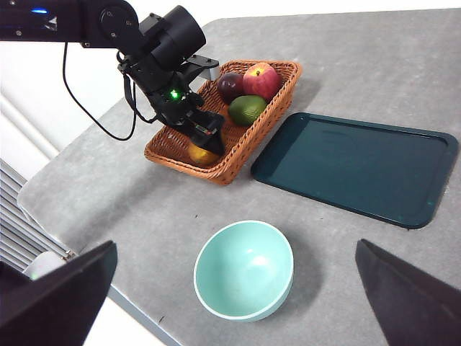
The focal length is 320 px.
Quick one: fingertip distance to the mint-green bowl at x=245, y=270?
Answer:
The mint-green bowl lies roughly 312 mm from the fingertips.
Quick one: fingertip distance to the wicker basket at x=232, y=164?
Answer:
The wicker basket lies roughly 395 mm from the fingertips.
